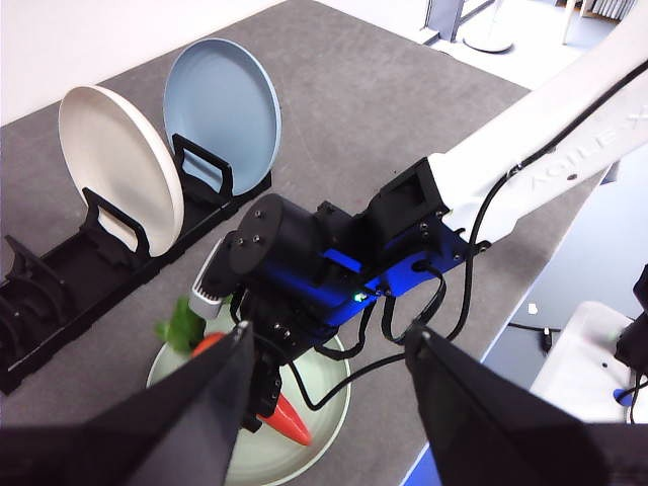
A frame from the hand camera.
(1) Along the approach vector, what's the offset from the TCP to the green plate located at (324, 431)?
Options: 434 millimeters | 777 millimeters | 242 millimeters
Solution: 242 millimeters
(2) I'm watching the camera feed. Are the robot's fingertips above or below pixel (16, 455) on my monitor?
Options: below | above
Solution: above
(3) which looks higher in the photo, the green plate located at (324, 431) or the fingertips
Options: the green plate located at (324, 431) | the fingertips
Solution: the fingertips
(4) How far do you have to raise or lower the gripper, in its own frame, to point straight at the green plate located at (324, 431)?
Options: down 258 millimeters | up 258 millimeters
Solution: down 258 millimeters
